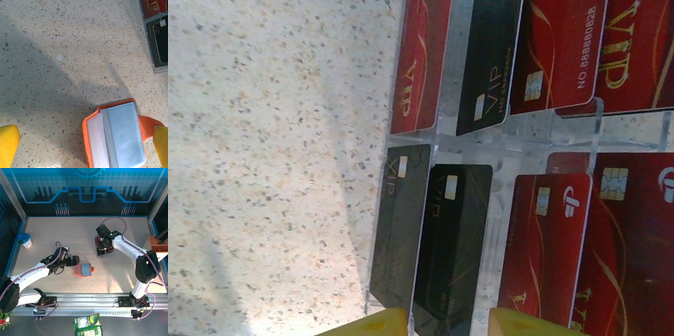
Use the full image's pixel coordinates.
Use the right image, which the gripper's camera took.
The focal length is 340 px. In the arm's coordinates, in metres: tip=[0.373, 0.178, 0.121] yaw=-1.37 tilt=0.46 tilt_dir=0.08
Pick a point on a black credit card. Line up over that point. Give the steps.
Black credit card: pixel (455, 250)
Spot straight below the gripper: (440, 280)
Gap right in the picture ≈ 0.007 m
Gap up in the picture ≈ 0.013 m
Picture right, in the arm's axes = (cos(yaw), sin(yaw)) = (cos(-1.37), sin(-1.37)) = (0.199, -0.980)
Picture up, in the arm's axes = (-sin(yaw), cos(yaw)) = (0.980, 0.199)
Move = gap right * picture right + gap up * picture up = 0.007 * (0.199, -0.980) + 0.013 * (0.980, 0.199) = (0.014, -0.004) m
Goal = tip + move = (0.373, 0.178) + (0.014, -0.004) = (0.387, 0.174) m
Length of the move = sqrt(0.014^2 + (-0.004)^2) = 0.015 m
Lined up already (within 0.02 m)? 0.015 < 0.02, so yes
